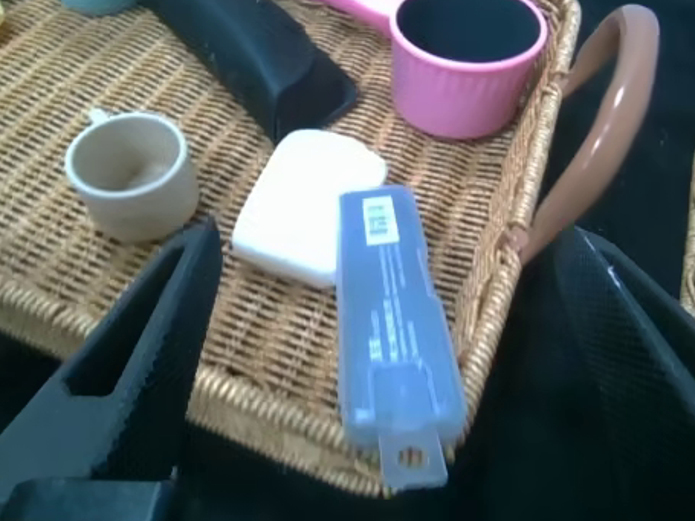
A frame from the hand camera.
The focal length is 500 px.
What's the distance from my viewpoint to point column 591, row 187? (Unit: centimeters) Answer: 15.9cm
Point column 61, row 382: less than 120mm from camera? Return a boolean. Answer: true
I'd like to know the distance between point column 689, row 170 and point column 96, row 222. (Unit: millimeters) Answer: 343mm
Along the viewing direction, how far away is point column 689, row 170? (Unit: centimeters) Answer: 30.6cm
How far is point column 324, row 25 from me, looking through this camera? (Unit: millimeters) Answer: 352mm
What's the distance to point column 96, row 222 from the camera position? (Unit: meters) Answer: 0.241m
